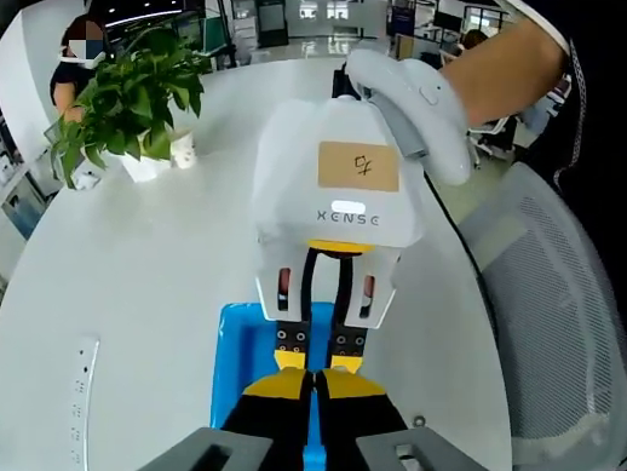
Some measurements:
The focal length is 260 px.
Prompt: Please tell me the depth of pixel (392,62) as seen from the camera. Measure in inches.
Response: 2.9 inches.

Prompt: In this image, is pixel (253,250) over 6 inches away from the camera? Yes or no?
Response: Yes.

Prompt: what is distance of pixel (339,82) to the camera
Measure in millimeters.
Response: 111 millimeters.

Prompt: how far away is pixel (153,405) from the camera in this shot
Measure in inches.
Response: 8.4 inches.

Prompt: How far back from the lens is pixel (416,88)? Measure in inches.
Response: 2.7 inches.

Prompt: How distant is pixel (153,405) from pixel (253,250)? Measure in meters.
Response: 0.260 meters.

